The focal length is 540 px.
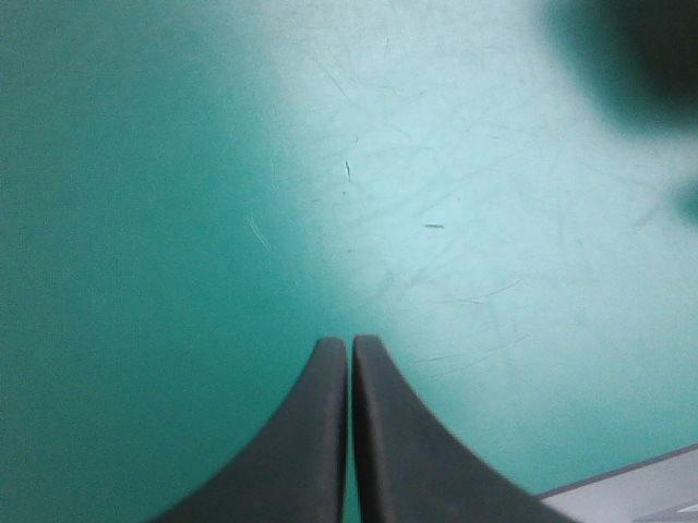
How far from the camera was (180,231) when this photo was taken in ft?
0.866

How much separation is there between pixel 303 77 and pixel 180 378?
0.521ft

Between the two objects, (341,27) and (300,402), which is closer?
(300,402)

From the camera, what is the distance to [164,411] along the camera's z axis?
253 mm

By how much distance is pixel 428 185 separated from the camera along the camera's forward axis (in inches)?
10.40

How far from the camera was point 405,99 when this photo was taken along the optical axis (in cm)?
27.1

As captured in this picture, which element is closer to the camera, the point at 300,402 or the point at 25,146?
the point at 300,402

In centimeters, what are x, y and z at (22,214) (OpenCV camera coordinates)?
(-15.8, -1.0, 26.8)

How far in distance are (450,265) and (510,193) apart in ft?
0.152

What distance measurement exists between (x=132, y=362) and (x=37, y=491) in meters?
0.072

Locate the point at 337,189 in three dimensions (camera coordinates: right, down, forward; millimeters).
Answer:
(-3, -23, 265)

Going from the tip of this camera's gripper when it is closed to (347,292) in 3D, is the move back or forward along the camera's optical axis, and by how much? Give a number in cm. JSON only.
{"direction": "forward", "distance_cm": 13.7}

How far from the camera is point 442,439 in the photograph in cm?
7.7

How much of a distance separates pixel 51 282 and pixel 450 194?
0.198 metres

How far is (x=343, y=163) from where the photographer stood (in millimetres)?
267

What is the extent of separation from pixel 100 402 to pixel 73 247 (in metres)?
0.075

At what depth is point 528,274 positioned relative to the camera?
257 millimetres

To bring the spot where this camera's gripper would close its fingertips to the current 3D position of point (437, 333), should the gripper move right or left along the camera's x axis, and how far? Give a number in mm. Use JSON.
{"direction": "right", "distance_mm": 42}

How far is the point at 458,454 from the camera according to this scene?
0.073 metres

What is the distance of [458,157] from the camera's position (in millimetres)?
266

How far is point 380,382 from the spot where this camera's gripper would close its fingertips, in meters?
0.028

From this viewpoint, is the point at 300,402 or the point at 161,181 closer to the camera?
the point at 300,402

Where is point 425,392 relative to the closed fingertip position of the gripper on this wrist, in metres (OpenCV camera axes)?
(0.036, 0.042, 0.131)

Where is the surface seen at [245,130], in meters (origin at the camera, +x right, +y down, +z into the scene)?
(-0.049, -0.052, 0.270)

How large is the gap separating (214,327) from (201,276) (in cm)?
2.5
